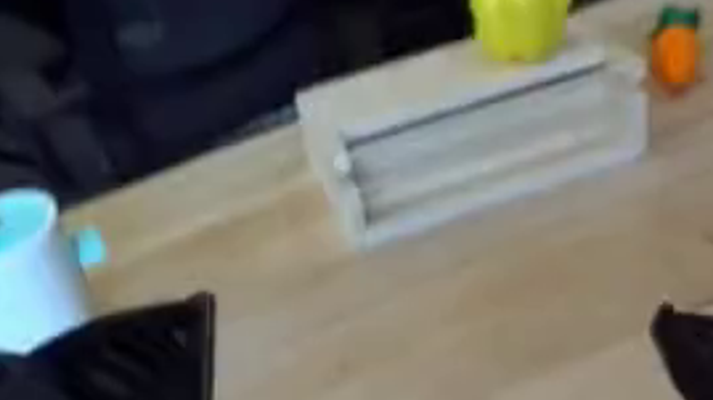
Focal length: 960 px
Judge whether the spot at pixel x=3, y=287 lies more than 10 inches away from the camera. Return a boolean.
True
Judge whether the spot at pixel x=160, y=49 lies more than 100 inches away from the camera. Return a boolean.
False
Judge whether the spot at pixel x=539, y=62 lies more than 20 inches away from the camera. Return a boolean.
True
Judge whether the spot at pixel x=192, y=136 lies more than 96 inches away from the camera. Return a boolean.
False
